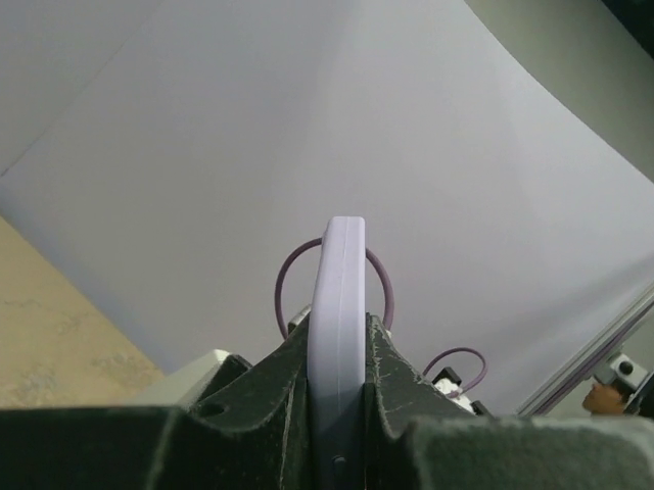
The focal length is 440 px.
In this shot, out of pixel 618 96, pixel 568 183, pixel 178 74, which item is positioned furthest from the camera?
pixel 618 96

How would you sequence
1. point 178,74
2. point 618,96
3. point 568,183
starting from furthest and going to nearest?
point 618,96
point 178,74
point 568,183

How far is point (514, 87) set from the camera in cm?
79.8

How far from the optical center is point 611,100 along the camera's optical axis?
6.684 ft

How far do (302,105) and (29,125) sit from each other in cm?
50.0

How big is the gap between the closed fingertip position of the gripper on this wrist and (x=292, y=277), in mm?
717

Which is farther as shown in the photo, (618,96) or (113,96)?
(618,96)

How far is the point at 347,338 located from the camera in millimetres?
97

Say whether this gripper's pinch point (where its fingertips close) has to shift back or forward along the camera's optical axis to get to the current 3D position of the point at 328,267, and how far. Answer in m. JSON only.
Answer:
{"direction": "back", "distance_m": 0.032}

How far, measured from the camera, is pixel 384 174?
2.723 ft

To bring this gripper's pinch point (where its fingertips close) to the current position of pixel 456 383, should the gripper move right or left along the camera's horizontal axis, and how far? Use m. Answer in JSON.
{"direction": "right", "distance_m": 0.173}

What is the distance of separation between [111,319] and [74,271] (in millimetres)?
119

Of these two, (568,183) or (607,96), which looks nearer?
(568,183)

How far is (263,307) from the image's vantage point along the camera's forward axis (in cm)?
86.7

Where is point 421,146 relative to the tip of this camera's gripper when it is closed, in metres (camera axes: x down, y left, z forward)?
(-0.212, -0.174, 0.672)

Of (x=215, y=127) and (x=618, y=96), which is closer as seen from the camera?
(x=215, y=127)

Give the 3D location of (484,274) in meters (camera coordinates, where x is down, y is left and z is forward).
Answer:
(0.056, -0.303, 0.816)

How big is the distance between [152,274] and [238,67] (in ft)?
1.408

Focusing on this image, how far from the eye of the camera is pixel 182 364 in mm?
887

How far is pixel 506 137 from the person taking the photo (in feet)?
2.636

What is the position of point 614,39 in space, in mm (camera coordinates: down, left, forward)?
(-1011, -1410, 2019)

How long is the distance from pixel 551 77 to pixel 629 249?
160.2 cm

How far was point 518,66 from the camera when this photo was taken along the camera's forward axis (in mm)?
796

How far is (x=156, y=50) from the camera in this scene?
0.859 meters

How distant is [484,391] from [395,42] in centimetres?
69.0

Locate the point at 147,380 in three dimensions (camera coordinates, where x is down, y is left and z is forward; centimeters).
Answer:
(24.3, 31.9, 81.4)

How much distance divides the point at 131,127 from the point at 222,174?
0.642 ft
